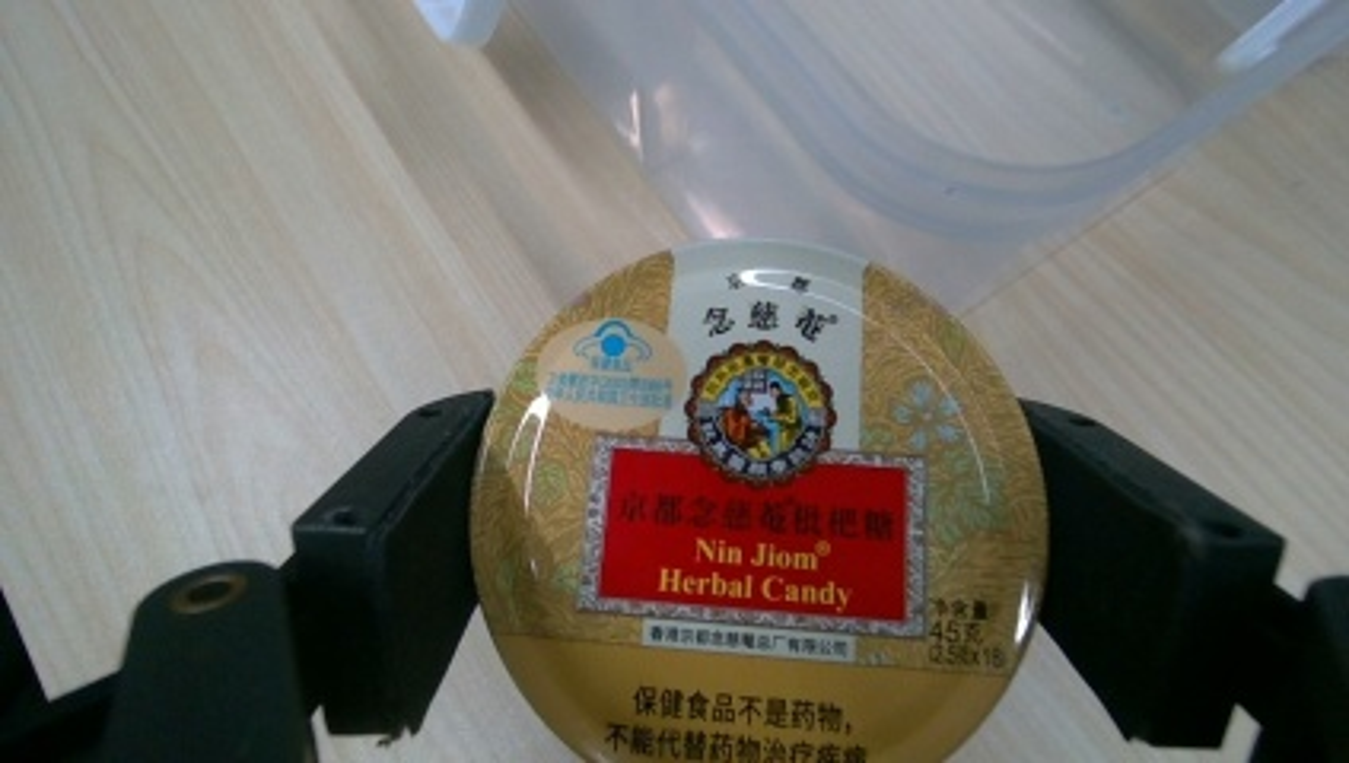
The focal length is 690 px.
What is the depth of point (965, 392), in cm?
7.8
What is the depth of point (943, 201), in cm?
22.4
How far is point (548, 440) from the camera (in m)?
0.080
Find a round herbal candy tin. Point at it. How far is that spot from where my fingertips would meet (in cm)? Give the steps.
Where the fingertips would meet: at (727, 434), depth ≈ 11.2 cm
Round herbal candy tin: at (761, 532), depth ≈ 7.6 cm
Forward = object depth - fingertip depth = 7.6 - 11.2 = -3.6 cm
Right of the fingertips ≈ 0.1 cm
Down from the fingertips ≈ 0.8 cm
Straight-line distance = sqrt(forward^2 + right^2 + down^2) = sqrt((-3.6)^2 + 0.1^2 + 0.8^2) = 3.7 cm
